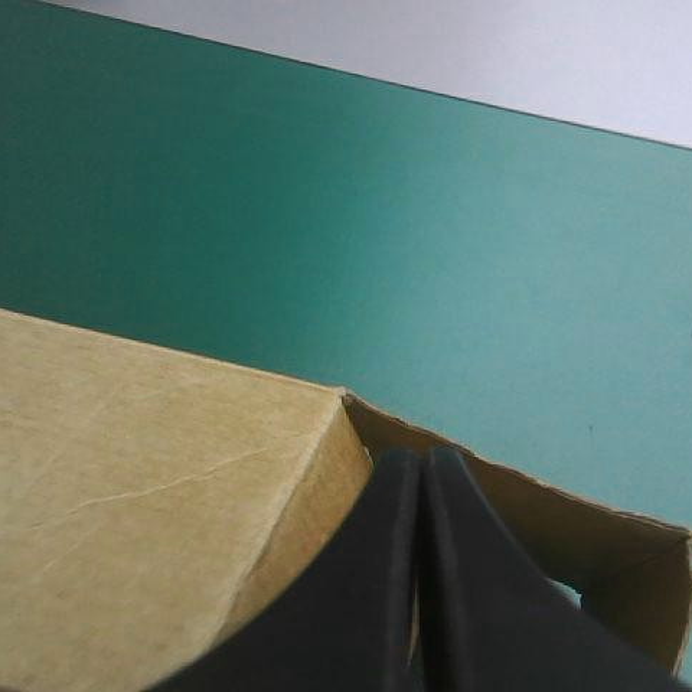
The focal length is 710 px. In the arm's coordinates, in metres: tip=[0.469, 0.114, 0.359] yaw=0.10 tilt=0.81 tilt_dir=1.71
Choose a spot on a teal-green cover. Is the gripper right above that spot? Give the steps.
Teal-green cover: at (635, 317)
Spot straight below the gripper: (425, 606)
Offset right in the image ≈ 0.127 m
Offset up in the image ≈ 0.166 m
Image right, in the arm's axes = (cos(yaw), sin(yaw)) = (cos(0.10), sin(0.10)) = (0.995, 0.100)
Image up, in the arm's axes = (-sin(yaw), cos(yaw)) = (-0.100, 0.995)
Move = offset right × image right + offset up × image up = 0.127 × (0.995, 0.100) + 0.166 × (-0.100, 0.995) = (0.110, 0.178) m
Target = tip + move = (0.469, 0.114) + (0.110, 0.178) = (0.579, 0.292) m
Length of the move = √(0.110² + 0.178²) = 0.209 m
Lined up (within 0.02 m)? 0.209 ≥ 0.02, so no
